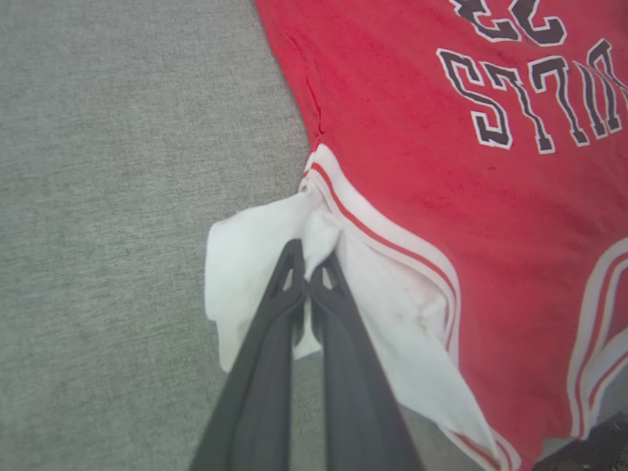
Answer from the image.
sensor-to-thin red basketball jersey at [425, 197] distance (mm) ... 161
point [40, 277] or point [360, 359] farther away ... point [40, 277]
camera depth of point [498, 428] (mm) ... 143
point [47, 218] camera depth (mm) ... 131
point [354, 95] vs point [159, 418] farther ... point [354, 95]
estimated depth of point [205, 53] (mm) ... 166
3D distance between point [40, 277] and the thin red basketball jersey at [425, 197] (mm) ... 171
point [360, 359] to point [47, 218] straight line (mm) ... 139
